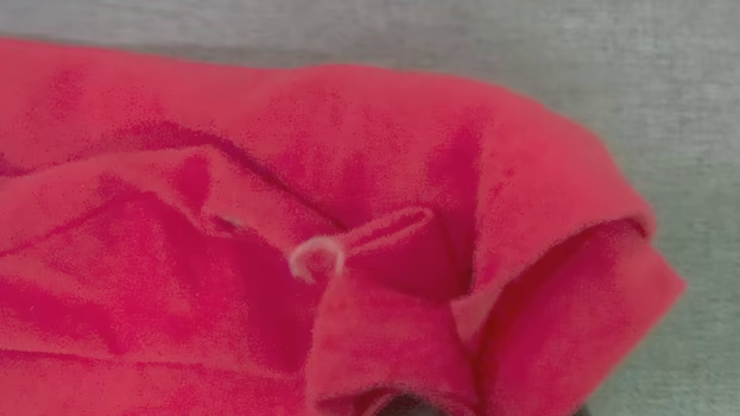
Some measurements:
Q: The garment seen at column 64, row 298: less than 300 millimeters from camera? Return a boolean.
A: true
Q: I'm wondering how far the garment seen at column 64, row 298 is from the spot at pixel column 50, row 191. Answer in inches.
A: 1 inch
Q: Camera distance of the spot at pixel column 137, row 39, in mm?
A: 158 millimeters
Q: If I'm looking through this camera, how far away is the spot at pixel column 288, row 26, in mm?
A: 150 millimeters
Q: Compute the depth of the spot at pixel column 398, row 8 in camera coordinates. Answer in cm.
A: 14 centimeters
